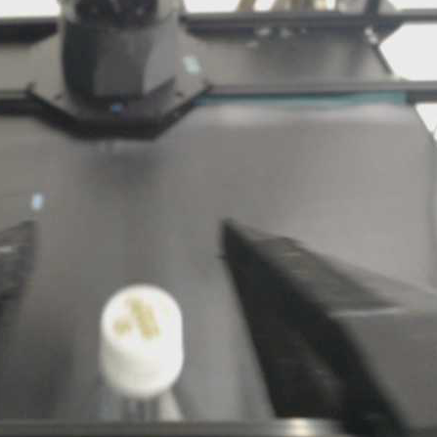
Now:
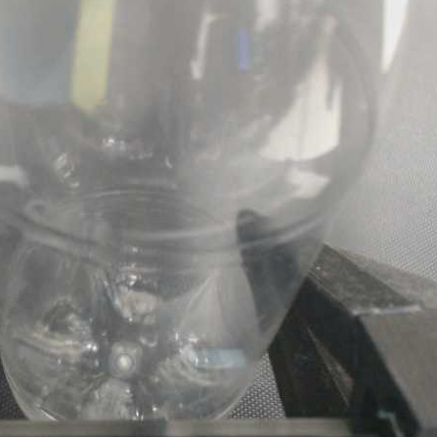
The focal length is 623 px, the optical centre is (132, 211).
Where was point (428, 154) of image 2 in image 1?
out of view
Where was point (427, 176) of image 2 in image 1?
out of view
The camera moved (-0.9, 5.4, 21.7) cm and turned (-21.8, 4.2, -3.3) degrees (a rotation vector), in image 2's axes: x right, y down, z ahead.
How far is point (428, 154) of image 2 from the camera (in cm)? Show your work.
Same point in image 1: out of view, so can't triangulate
Depth ≈ 18.0 cm
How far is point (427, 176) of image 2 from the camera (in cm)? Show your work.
Same point in image 1: out of view, so can't triangulate
Depth ≈ 17.5 cm
